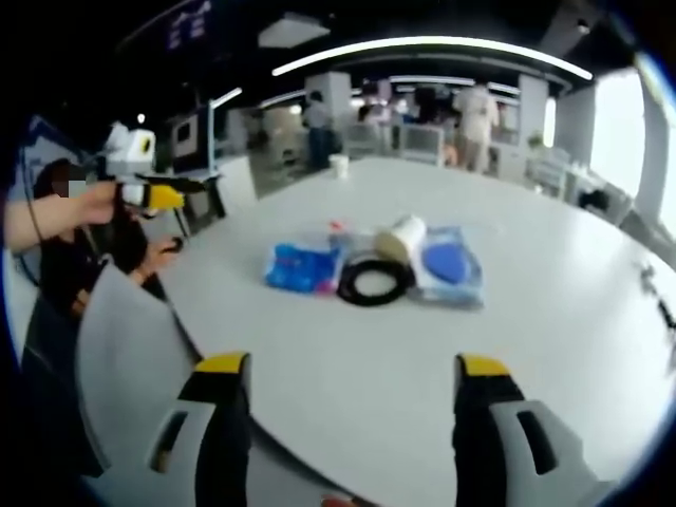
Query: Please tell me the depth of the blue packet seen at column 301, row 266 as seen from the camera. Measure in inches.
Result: 14.5 inches
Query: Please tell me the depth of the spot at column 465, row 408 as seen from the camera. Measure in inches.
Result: 2.6 inches
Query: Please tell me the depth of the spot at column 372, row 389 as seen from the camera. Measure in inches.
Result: 8.6 inches
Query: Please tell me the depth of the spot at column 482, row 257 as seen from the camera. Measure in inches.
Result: 15.5 inches
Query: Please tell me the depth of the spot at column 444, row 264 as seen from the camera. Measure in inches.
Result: 14.4 inches
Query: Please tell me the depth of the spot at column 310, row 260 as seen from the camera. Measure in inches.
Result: 14.6 inches
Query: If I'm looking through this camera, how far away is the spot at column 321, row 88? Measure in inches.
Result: 172.8 inches
